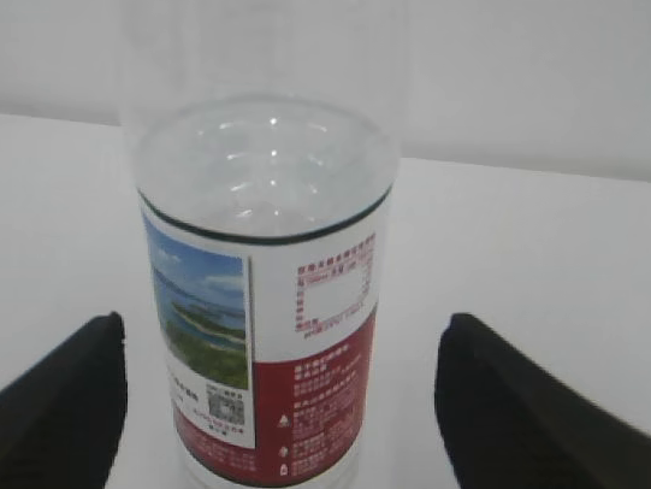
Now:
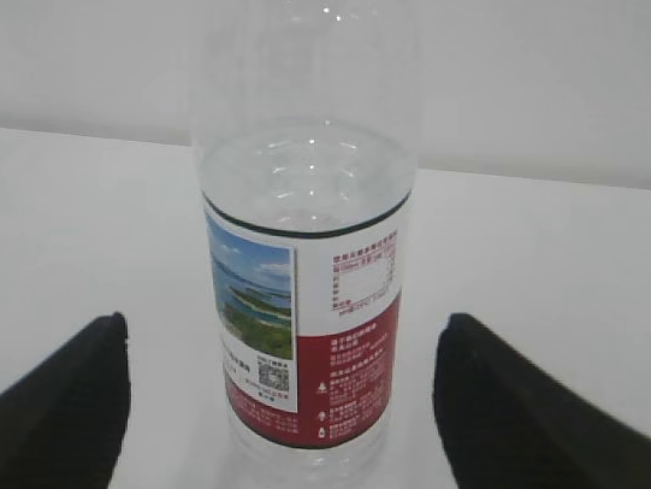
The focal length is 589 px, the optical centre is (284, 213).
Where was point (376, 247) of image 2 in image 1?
[349, 255]
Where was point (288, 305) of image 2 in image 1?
[241, 326]
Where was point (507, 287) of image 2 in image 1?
[487, 291]
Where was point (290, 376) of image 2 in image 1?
[246, 408]
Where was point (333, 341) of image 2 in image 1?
[297, 367]
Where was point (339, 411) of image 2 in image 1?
[304, 445]
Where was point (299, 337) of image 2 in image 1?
[255, 364]
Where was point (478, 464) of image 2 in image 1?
on the gripper
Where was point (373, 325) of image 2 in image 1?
[345, 347]
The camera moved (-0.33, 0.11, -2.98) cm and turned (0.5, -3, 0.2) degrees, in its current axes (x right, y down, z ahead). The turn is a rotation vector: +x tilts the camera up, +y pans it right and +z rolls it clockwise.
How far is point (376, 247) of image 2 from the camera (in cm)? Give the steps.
In image 1: (349, 255)
Lens distortion: small
Without the rotation = (349, 255) rotated by (-0.5, 3, -0.2) degrees = (381, 260)
Parallax in y = 260 - 247 = 13 px
Pixels from centre = 260 - 213 = 47 px
Depth = (focal length · move down - pixels from centre · move ahead) / parallax = (589 · 0.11 - 47 · (-2.98)) / 13 = (64.79 - (-140.06)) / 13 = 204.85 / 13 = 15.8 cm
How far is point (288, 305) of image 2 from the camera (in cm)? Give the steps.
In image 1: (241, 326)
Lens distortion: small
Without the rotation = (241, 326) rotated by (-0.5, 3, -0.2) degrees = (272, 331)
Parallax in y = 331 - 305 = 26 px
Pixels from centre = 331 - 213 = 118 px
Depth = (focal length · move down - pixels from centre · move ahead) / parallax = (589 · 0.11 - 118 · (-2.98)) / 26 = (64.79 - (-351.64)) / 26 = 416.43 / 26 = 16.0 cm
